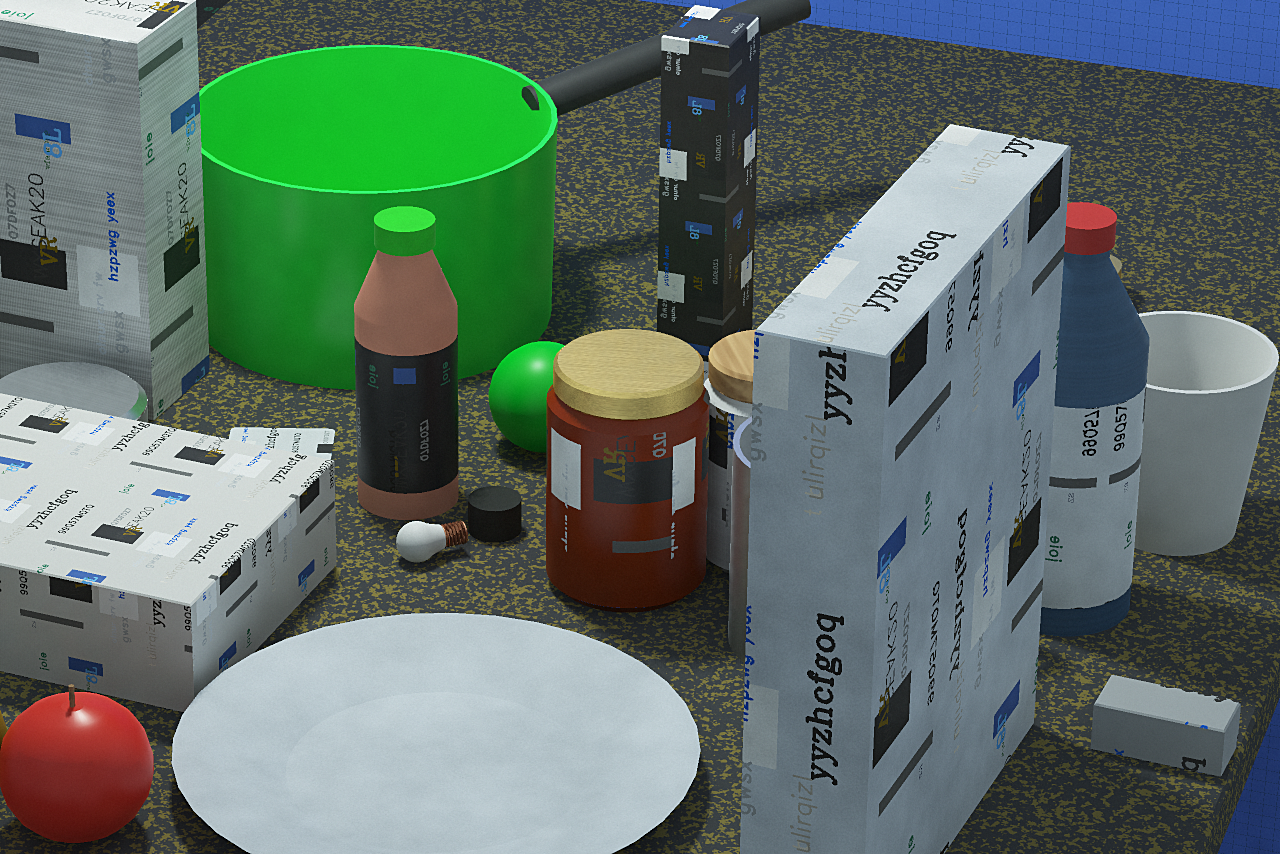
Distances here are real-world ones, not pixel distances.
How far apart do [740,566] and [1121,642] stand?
0.190m

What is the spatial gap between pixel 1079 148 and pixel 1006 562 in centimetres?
72.6

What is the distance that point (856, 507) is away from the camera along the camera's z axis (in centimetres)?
170.0

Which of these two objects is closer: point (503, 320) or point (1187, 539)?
point (1187, 539)

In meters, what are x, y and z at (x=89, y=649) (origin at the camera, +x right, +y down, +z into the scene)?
(-0.254, 0.102, 1.985)

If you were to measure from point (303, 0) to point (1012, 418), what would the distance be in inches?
40.24

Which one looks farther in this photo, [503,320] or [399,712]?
[503,320]

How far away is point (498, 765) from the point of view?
1.937 meters

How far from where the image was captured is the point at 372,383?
2118 millimetres

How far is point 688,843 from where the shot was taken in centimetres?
188.9

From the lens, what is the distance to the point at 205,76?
2646mm

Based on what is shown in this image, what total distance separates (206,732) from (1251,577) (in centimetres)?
52.6

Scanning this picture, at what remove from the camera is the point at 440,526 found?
2108mm

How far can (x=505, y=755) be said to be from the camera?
1944mm

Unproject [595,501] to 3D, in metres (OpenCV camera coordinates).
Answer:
(-0.021, 0.035, 2.037)

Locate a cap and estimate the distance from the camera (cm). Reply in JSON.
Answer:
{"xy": [494, 514], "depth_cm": 212.0}

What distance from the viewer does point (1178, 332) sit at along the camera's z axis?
2.149 m

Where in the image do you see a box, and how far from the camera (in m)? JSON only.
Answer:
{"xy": [708, 176], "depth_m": 2.224}
